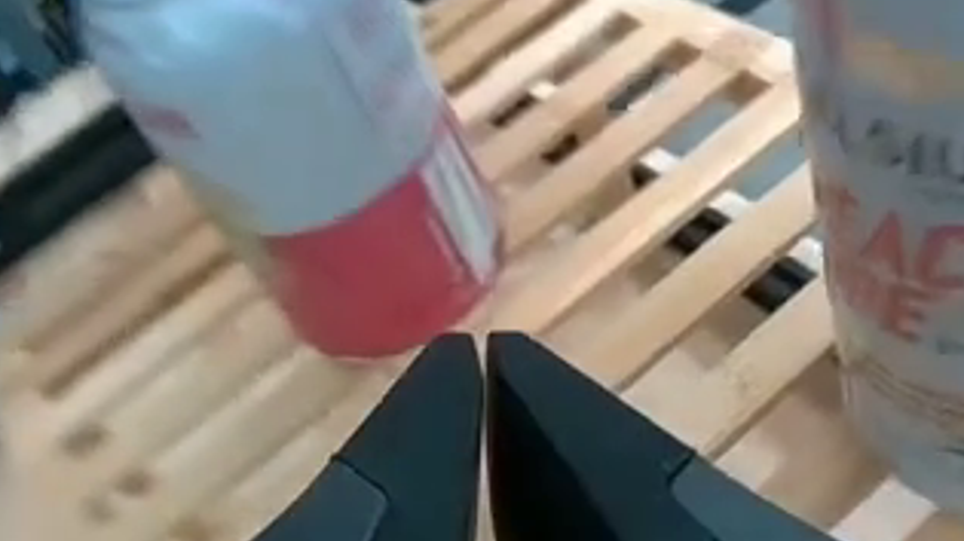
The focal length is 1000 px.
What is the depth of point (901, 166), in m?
0.147
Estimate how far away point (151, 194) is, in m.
0.658
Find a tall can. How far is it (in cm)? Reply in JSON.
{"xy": [246, 19], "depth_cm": 18.6}
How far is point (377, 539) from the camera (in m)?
0.062
